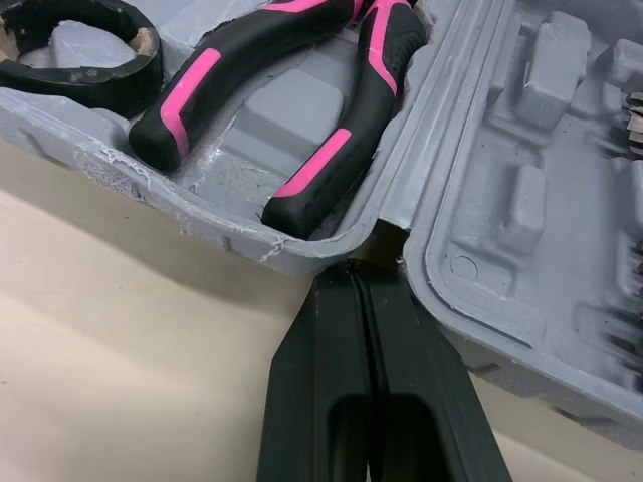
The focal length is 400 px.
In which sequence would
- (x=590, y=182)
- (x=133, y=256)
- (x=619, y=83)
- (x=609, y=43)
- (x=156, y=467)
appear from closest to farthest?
(x=156, y=467)
(x=133, y=256)
(x=590, y=182)
(x=619, y=83)
(x=609, y=43)

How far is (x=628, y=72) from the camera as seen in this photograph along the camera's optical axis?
144mm

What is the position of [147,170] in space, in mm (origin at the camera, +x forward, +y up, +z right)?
(84, 15, -36)

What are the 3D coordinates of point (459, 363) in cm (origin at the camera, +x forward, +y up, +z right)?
(6.8, -2.1, 2.5)

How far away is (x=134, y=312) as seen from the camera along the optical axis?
87 mm

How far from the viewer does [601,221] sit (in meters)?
0.112

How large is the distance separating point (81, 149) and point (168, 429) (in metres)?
0.060

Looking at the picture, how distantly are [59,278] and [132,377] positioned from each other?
0.029 meters

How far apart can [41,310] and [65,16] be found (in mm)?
83

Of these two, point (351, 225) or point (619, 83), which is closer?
point (351, 225)

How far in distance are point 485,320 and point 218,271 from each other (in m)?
0.060

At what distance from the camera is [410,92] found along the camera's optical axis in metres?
0.117

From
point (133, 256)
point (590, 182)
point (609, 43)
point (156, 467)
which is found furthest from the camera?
point (609, 43)

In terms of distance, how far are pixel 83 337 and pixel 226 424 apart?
0.116 feet

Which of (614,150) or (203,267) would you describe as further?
(614,150)

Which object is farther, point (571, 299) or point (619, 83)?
point (619, 83)

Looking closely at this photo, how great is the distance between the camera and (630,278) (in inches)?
4.04

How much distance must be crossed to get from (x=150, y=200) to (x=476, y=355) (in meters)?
0.078

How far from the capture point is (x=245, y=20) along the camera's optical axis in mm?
112

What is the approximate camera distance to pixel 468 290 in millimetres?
83

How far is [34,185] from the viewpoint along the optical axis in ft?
0.319

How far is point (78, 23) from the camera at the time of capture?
11.1cm

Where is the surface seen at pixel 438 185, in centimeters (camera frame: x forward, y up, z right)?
(9.6, 1.4, 3.0)
